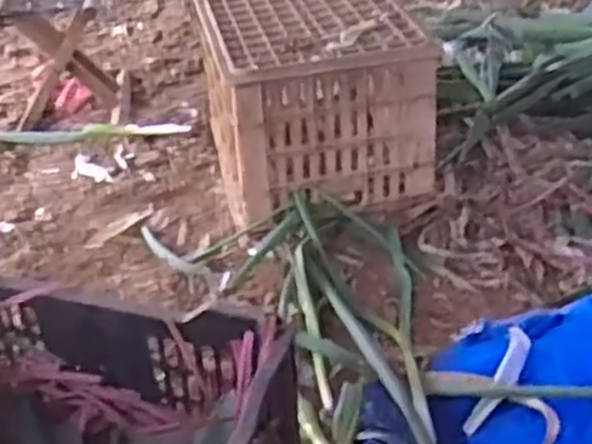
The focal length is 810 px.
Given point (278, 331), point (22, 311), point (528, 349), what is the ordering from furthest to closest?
point (528, 349)
point (22, 311)
point (278, 331)

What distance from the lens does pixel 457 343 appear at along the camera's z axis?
43.05 inches

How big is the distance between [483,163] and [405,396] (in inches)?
23.14

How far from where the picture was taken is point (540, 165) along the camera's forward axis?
1.434 meters

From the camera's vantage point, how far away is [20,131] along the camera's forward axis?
1.646 meters

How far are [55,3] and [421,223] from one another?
872 millimetres

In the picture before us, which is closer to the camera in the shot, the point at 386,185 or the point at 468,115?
the point at 386,185

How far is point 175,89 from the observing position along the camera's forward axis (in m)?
1.786

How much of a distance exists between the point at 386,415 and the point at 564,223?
0.487m

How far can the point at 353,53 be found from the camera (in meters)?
1.188

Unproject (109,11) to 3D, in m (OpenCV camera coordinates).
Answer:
(-0.510, -0.577, 2.187)

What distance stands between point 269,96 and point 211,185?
0.326m

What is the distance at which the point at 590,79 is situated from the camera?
154.1cm

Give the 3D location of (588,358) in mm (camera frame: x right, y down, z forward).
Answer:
(354, 164, 990)

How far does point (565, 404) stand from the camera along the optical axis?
89.7 centimetres

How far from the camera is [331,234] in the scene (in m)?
1.310

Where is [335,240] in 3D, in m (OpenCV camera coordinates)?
(0.063, 0.029, 1.293)

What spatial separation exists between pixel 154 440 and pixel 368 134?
589 mm

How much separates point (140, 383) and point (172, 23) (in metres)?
1.398

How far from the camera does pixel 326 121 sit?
4.015 ft

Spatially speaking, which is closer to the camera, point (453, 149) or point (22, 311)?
point (22, 311)

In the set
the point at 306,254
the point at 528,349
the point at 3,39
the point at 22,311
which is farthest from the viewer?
the point at 3,39

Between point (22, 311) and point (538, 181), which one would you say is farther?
point (538, 181)
